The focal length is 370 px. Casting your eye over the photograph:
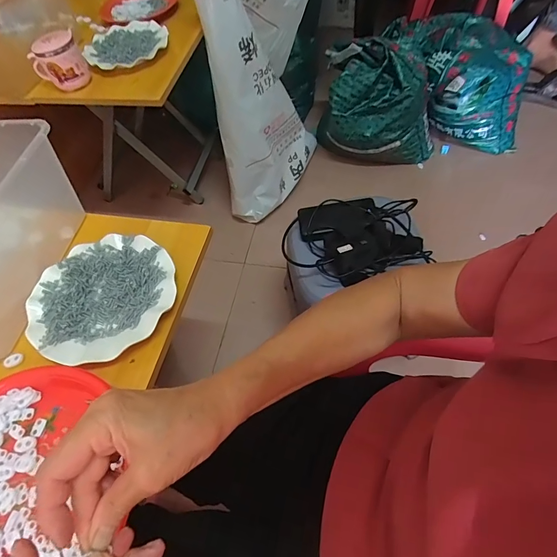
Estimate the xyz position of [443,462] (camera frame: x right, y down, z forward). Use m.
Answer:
(0.113, 0.126, 0.254)

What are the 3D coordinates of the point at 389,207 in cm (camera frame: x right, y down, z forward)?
(22.0, -14.1, 73.4)

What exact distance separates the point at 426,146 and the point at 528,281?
39.29 inches

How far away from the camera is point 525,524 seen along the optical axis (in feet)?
0.645

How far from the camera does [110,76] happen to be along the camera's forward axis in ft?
2.432

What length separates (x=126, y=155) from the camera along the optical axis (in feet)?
3.637

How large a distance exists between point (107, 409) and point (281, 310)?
2.543 ft

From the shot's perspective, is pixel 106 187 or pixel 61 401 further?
pixel 106 187

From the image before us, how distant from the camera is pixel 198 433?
0.802 feet

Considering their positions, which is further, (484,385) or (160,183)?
(160,183)

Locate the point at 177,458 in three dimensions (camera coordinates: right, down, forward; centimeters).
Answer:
(-6.5, 11.6, 23.8)

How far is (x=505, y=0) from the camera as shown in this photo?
1117 mm

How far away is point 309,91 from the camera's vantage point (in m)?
1.273

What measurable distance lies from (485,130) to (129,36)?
96.1 centimetres

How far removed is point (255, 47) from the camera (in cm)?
83.1

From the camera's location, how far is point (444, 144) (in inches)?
44.44

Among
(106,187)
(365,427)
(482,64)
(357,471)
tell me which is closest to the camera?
(357,471)

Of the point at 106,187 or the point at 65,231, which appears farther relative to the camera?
the point at 106,187

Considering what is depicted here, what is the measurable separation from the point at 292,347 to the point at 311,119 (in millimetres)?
1194

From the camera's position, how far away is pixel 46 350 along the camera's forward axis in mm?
429

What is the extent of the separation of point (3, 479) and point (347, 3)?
1767mm

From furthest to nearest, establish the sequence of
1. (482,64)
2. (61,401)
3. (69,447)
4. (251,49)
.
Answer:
(482,64)
(251,49)
(61,401)
(69,447)

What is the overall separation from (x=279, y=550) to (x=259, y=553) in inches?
0.86
